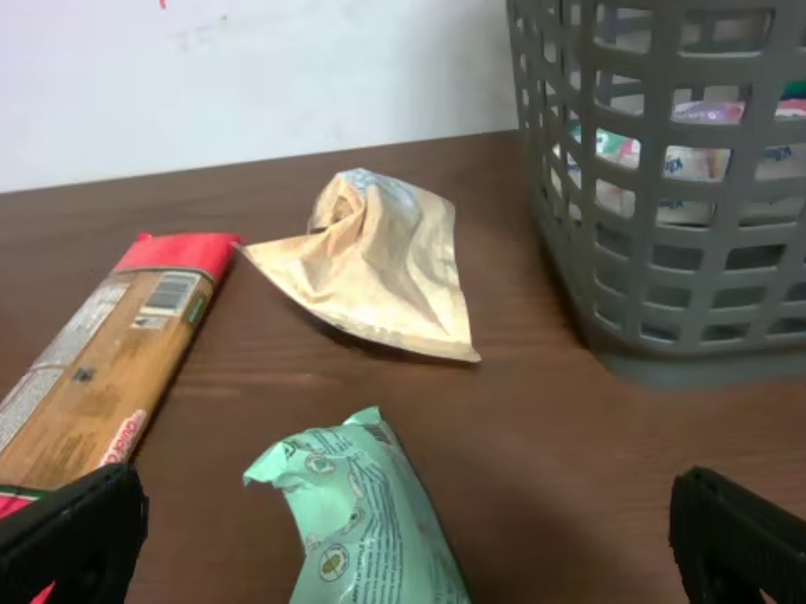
Question: Measure how far the basket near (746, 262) is from the gripper's fingertips.
(A) 1.10 m (B) 0.64 m (C) 0.22 m (D) 0.37 m
Answer: (C)

Question: Vertical offset of the mint green packet w.r.t. gripper axis, tool frame.
(A) 0.10 m up (B) 0.10 m down
Answer: (B)

Question: Give the lateral move that would center the gripper on the mint green packet. (Unit: meters) No need to be exact.
Answer: 0.01 m to the left

Question: Quick check: fingertips to the mint green packet, along the approach axis, how far?
(A) 0.21 m (B) 0.14 m (C) 0.07 m (D) 0.10 m
Answer: (C)

